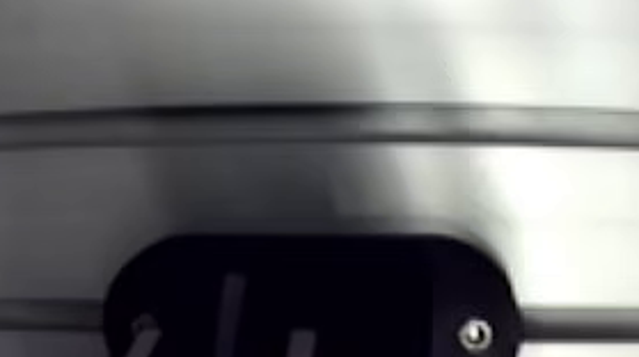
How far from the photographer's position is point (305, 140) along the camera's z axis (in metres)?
0.215

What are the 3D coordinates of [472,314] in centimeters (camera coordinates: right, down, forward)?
(3.6, 3.2, 20.1)

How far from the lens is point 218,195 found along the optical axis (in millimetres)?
218

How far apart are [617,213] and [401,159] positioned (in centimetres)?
5.5

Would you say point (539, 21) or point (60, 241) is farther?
point (60, 241)

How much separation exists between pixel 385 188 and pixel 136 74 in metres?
0.068

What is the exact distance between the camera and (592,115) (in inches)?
8.36

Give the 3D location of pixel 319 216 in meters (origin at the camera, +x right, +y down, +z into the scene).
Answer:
(0.000, 0.009, 0.216)

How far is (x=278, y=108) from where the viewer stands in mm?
220

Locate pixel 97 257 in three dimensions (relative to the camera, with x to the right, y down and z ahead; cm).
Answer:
(-5.8, 2.0, 22.4)

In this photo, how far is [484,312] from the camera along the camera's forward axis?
20.1 centimetres

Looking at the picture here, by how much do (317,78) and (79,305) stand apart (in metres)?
0.090

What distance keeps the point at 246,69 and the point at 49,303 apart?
0.278 ft

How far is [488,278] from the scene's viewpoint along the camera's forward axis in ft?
0.666

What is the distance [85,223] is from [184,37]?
5.4 centimetres

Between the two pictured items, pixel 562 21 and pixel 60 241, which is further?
pixel 60 241

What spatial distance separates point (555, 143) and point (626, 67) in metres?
0.026

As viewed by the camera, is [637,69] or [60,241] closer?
[637,69]

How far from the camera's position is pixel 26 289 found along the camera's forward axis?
0.227 meters

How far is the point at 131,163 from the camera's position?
219mm

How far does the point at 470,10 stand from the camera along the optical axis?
0.205 metres
